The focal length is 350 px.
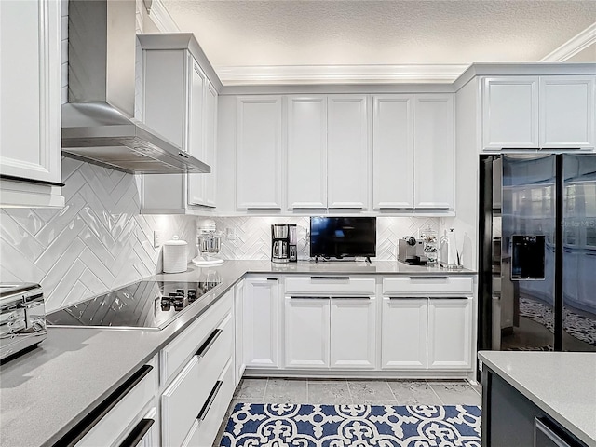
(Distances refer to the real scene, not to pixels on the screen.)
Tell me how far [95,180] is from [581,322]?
3.49 meters

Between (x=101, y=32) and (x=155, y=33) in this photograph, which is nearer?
(x=101, y=32)

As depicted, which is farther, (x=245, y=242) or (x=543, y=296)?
(x=245, y=242)

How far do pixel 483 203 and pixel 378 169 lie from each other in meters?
0.93

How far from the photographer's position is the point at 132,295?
75.3 inches

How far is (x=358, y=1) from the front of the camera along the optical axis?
99.4 inches

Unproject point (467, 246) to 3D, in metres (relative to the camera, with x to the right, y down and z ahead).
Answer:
(1.45, 0.20, 3.03)

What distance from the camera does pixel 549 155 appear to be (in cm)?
267

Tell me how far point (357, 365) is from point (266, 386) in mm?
776

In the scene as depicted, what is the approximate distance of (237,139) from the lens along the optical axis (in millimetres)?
3322

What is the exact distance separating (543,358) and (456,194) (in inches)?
90.9

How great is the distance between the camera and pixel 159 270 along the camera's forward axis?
2711mm

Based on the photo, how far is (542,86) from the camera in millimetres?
2908

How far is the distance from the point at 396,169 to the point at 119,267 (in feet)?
7.95

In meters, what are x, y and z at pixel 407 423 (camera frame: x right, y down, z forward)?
(0.73, 1.34, 2.37)

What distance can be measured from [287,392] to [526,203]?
2.35 meters

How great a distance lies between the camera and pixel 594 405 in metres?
0.83

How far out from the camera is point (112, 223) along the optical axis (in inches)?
81.4

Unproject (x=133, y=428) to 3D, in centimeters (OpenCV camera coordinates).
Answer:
(-50, 63, 108)

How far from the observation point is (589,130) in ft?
9.53

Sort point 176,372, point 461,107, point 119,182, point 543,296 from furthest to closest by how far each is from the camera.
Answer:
1. point 461,107
2. point 543,296
3. point 119,182
4. point 176,372

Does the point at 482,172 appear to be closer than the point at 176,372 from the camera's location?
No

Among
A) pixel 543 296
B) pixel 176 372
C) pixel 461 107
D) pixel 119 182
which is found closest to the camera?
pixel 176 372
